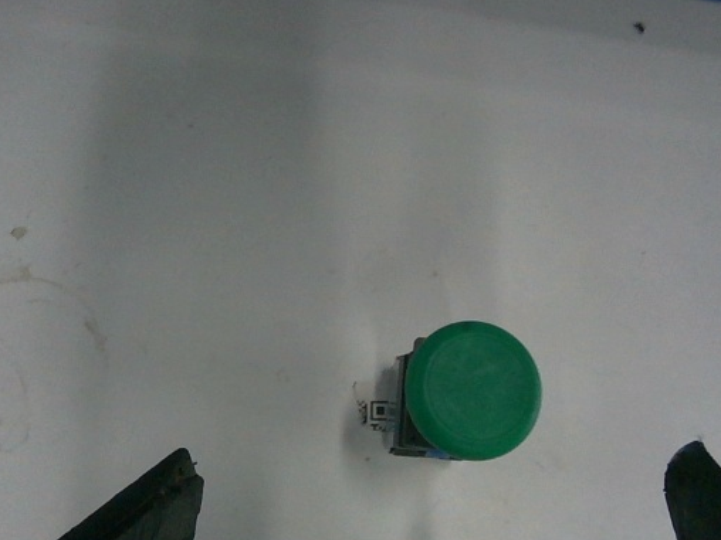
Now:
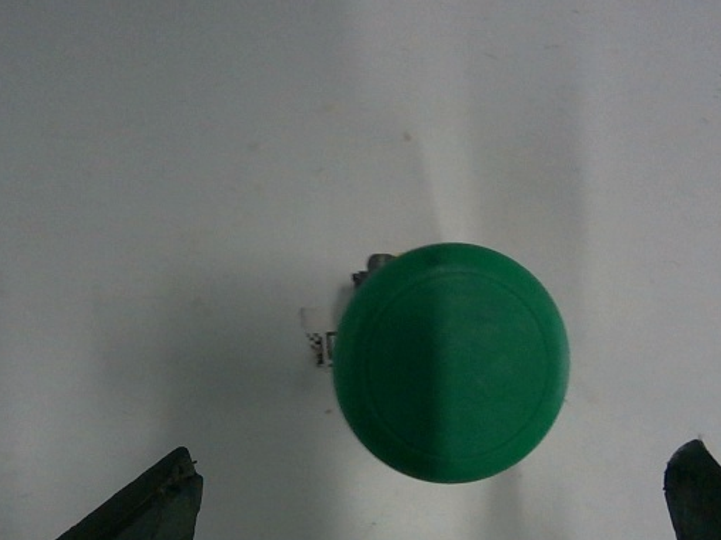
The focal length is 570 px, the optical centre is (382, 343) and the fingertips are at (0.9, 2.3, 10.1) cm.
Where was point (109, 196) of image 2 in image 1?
[229, 293]
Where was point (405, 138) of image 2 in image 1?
[434, 274]
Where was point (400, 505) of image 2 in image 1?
[418, 537]
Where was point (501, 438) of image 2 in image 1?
[503, 429]
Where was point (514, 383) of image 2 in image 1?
[509, 399]
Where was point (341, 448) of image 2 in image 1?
[374, 488]
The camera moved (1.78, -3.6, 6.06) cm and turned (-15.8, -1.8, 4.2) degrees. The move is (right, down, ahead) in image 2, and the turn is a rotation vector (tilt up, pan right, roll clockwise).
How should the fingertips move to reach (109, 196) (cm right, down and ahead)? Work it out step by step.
Match in image 1: (229, 293)
Lens distortion: small
With the camera's turn undone = (229, 293) rotated by (15.8, 1.8, -4.2) degrees = (230, 139)
Parallax in x = 230 − 109 = 121 px
Pixels from centre = 230 − 382 = -152 px
Depth = (focal length × move right − pixels from centre × move ahead) / parallax = (570 × 1.78 − (-152) × 6.06) / 121 = (1014.6 − (-921.12)) / 121 = 1935.72 / 121 = 16.0 cm
Right of the camera = (x − centre x) × depth / focal length = (109 − 382) × 16.0 / 570 = -7.7 cm
Down from the camera = (y − centre y) × depth / focal length = (196 − 343) × 16.0 / 570 = -4.1 cm
From the fingertips = (right, down, depth) − fingertips = (-7.7, -4.1, 16.0) − (0.9, 2.3, 10.1) = (-8.6, -6.4, 5.9) cm
Is that point where the fingertips would close? no
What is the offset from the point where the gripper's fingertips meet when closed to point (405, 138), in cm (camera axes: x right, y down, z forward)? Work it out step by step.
Match in image 1: (434, 274)
Lens distortion: small
With the camera's turn undone = (434, 274) rotated by (15.8, 1.8, -4.2) degrees = (445, 99)
Parallax in x = 445 − 405 = 40 px
Pixels from centre = 445 − 382 = 63 px
Depth = (focal length × move right − pixels from centre × move ahead) / parallax = (570 × 1.78 − 63 × 6.06) / 40 = (1014.6 − 381.78) / 40 = 632.82 / 40 = 15.8 cm
Right of the camera = (x − centre x) × depth / focal length = (405 − 382) × 15.8 / 570 = 0.6 cm
Down from the camera = (y − centre y) × depth / focal length = (138 − 343) × 15.8 / 570 = -5.7 cm
From the fingertips = (right, down, depth) − fingertips = (0.6, -5.7, 15.8) − (0.9, 2.3, 10.1) = (-0.3, -8.0, 5.7) cm
Is that point where the fingertips would close? no
